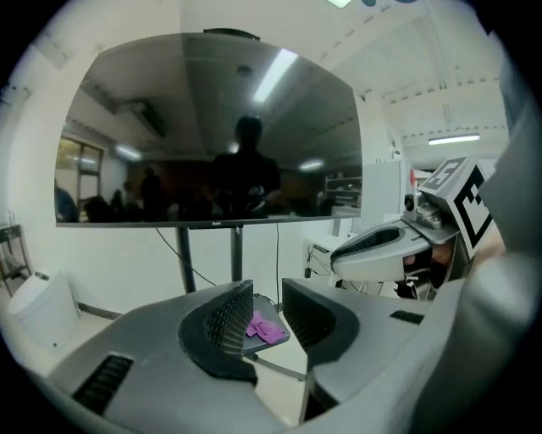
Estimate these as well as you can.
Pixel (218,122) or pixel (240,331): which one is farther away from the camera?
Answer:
Looks like pixel (218,122).
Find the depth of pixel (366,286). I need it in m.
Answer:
It's about 1.043 meters away.
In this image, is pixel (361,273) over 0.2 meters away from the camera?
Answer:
no
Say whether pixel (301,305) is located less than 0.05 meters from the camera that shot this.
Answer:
no
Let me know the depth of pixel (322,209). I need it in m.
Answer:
Somewhere near 0.450 meters.
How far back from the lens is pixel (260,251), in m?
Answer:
Depth: 0.933 meters.
